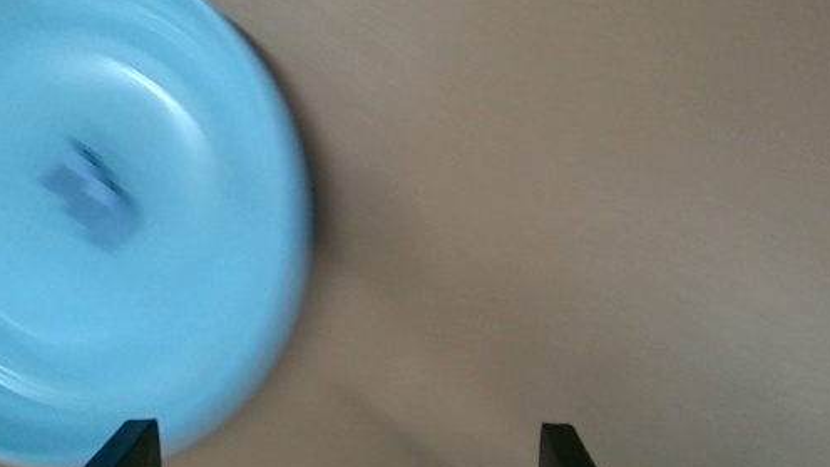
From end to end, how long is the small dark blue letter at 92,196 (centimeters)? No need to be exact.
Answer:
Maybe 4 centimeters.
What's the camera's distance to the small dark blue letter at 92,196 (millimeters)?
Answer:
It's 254 millimeters away.
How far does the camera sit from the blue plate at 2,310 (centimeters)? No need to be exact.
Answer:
26 centimeters, roughly.
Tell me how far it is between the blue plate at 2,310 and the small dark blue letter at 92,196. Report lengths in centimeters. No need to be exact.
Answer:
Around 6 centimeters, point to point.
